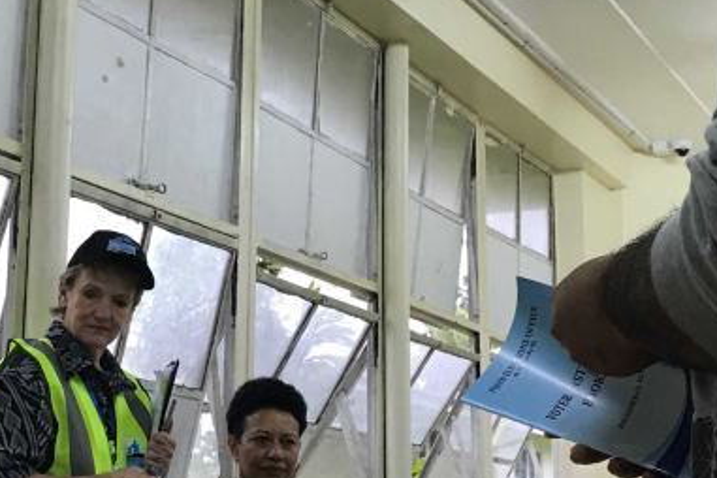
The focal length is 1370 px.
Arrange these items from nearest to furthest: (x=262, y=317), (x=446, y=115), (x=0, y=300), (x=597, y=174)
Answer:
(x=0, y=300) → (x=262, y=317) → (x=446, y=115) → (x=597, y=174)

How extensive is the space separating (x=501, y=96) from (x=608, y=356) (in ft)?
19.2

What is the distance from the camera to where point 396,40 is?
5.93m

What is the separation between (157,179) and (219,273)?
48 centimetres

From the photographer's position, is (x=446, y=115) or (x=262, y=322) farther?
(x=446, y=115)

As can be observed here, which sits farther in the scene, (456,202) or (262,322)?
(456,202)

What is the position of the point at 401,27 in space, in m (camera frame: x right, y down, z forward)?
(0.18, -0.89, 5.77)

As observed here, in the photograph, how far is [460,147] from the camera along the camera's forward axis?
22.6ft

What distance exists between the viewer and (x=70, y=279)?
10.8 ft

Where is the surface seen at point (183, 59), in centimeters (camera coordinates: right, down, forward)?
(-58, -59, 449)

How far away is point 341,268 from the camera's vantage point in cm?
549

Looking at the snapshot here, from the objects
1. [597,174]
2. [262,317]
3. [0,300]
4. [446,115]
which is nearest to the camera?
[0,300]

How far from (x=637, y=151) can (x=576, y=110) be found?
1142 mm

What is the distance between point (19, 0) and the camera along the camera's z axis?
3.75 meters

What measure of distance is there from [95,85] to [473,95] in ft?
9.90

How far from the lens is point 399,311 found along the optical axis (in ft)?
19.0

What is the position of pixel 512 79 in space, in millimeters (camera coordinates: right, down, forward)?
(752, -779, 6731)

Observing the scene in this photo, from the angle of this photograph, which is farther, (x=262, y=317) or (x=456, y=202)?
(x=456, y=202)

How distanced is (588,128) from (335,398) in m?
2.98

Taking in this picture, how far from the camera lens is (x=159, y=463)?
3.37 meters

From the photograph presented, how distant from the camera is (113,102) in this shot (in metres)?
4.10

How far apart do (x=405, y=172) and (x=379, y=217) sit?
0.23 meters

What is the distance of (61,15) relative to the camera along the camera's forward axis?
3.73 metres
